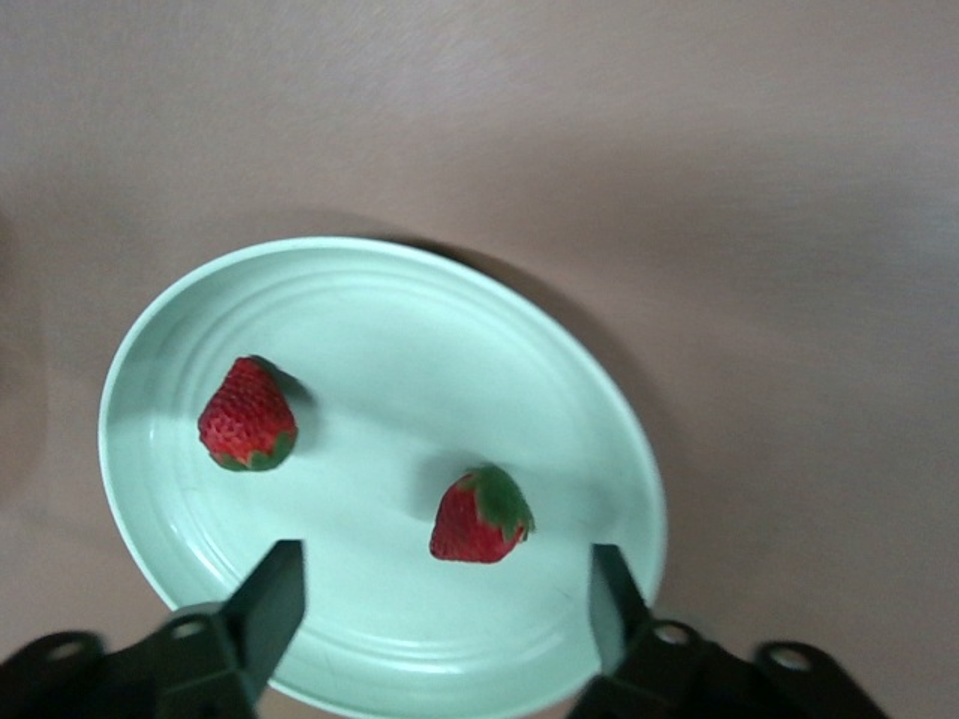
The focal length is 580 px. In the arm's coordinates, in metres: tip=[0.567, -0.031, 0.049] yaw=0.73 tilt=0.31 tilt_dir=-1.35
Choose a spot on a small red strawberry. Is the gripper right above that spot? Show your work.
Small red strawberry: at (484, 517)
Spot straight below the gripper: (465, 526)
Gap right in the image ≈ 0.006 m
Gap up in the image ≈ 0.002 m
Image right, in the arm's axes = (cos(yaw), sin(yaw)) = (cos(0.73), sin(0.73)) = (0.745, 0.667)
Image up, in the arm's axes = (-sin(yaw), cos(yaw)) = (-0.667, 0.745)
Move = gap right * image right + gap up * image up = 0.006 * (0.745, 0.667) + 0.002 * (-0.667, 0.745) = (0.003, 0.005) m
New position = tip + move = (0.567, -0.031) + (0.003, 0.005) = (0.570, -0.026) m
Distance to move = sqrt(0.003^2 + 0.005^2) = 0.006 m
Lined up (within 0.02 m)? 0.006 < 0.02, so yes
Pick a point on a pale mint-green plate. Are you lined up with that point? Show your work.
Pale mint-green plate: at (430, 373)
Spot straight below the gripper: (465, 526)
Gap right in the image ≈ -0.015 m
Gap up in the image ≈ 0.044 m
Image right, in the arm's axes = (cos(yaw), sin(yaw)) = (cos(0.73), sin(0.73)) = (0.745, 0.667)
Image up, in the arm's axes = (-sin(yaw), cos(yaw)) = (-0.667, 0.745)
Move = gap right * image right + gap up * image up = -0.015 * (0.745, 0.667) + 0.044 * (-0.667, 0.745) = (-0.041, 0.023) m
New position = tip + move = (0.567, -0.031) + (-0.041, 0.023) = (0.526, -0.008) m
Distance to move = sqrt((-0.041)^2 + 0.023^2) = 0.047 m
Lined up (within 0.02 m)? 0.047 >= 0.02, so no
